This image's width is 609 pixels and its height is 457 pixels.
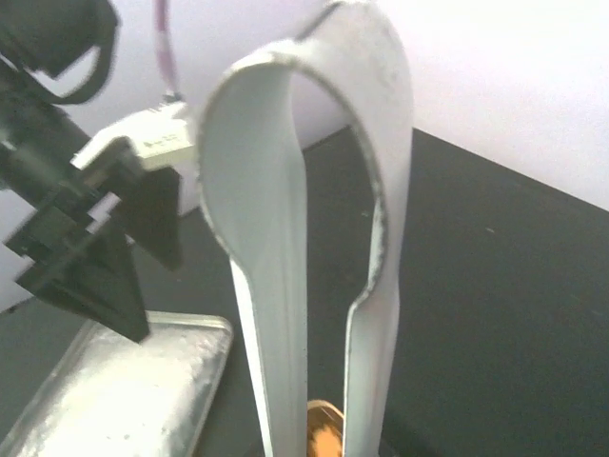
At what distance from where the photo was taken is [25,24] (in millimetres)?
226

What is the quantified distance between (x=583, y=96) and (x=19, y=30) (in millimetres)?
519

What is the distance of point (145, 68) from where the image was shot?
0.561m

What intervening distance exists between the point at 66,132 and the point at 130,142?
0.041 metres

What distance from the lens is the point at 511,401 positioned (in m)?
0.338

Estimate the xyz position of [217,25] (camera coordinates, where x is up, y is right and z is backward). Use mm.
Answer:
(289, -124, -587)

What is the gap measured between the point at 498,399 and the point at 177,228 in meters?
0.302

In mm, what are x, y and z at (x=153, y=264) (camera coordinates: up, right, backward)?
(-47, -200, -549)

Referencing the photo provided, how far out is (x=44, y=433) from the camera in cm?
39.2

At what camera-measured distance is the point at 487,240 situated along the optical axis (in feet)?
1.553

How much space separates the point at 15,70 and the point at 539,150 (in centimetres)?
55.5

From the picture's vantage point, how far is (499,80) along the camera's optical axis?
20.70 inches

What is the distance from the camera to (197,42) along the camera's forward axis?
58.2cm

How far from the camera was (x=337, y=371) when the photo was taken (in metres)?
0.387

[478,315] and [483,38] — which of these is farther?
[483,38]

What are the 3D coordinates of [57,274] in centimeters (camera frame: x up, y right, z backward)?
(-2.5, -13.6, -22.8)

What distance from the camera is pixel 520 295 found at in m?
0.412

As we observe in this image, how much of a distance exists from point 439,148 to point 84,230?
53.4 cm

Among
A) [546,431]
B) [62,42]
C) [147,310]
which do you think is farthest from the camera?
[147,310]

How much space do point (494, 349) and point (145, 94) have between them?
53.7cm

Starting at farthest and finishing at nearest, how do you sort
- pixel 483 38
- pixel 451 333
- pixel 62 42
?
pixel 483 38
pixel 451 333
pixel 62 42

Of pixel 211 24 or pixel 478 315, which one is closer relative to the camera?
pixel 478 315

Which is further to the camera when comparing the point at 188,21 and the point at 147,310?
the point at 188,21
